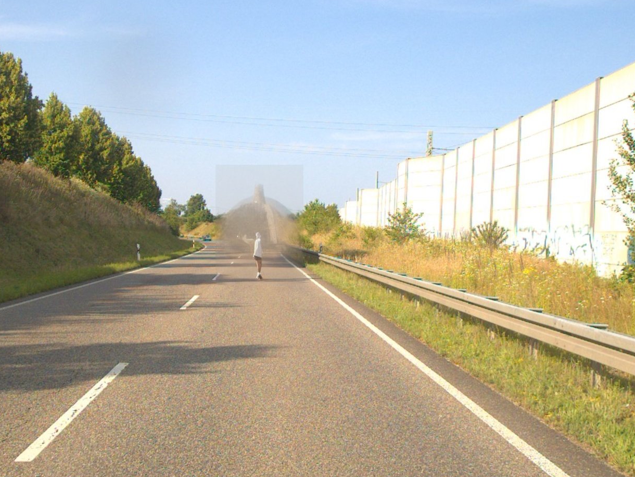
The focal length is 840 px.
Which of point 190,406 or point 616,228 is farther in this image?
point 616,228

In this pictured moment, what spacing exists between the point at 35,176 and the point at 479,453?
180ft

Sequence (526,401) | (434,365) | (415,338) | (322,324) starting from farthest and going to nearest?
1. (322,324)
2. (415,338)
3. (434,365)
4. (526,401)

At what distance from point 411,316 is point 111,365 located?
7.12 metres

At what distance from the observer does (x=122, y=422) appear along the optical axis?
268 inches

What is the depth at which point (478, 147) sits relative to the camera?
158 feet

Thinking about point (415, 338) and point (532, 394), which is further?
point (415, 338)

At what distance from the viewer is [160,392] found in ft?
26.7

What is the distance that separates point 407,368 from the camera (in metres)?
10.0

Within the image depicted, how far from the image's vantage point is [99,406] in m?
7.40

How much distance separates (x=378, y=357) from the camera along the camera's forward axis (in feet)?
35.3

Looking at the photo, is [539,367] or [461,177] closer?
[539,367]

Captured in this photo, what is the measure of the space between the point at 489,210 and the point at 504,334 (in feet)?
107

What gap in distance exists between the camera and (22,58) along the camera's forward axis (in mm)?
50082

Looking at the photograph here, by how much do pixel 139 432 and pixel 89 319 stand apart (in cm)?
881

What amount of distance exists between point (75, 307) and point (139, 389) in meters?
9.42

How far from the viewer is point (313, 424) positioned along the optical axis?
22.5 ft

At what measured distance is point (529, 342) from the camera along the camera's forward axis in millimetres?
10852

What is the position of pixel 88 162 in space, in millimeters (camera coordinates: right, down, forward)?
(-21690, -6830, 78861)

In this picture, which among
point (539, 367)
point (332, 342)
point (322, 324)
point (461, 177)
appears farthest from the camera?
point (461, 177)

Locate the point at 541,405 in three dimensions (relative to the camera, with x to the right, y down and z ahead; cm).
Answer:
(201, 143, 766)

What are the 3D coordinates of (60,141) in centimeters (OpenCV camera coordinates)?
(-1991, -719, 6414)

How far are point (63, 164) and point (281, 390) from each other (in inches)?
2384
